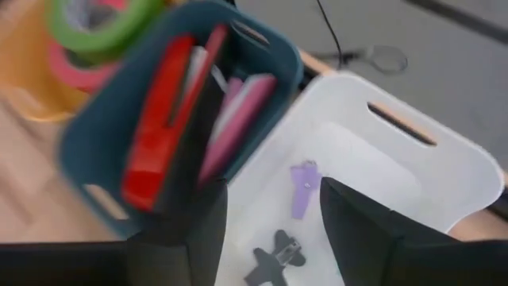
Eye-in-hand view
Operator: To put the purple stapler remover at (304, 187) at the pinkish-red roll at (75, 70), which way in the frame must it move? Answer with up or down.
Robot: up
Operator: Is the purple stapler remover at (304, 187) right of the claw?
Robot: Yes
Operator: If the robot picked up the purple stapler remover at (304, 187), which way would it have to carry it in the image to reach the dark stapler remover at (278, 254), down or up?
Robot: down
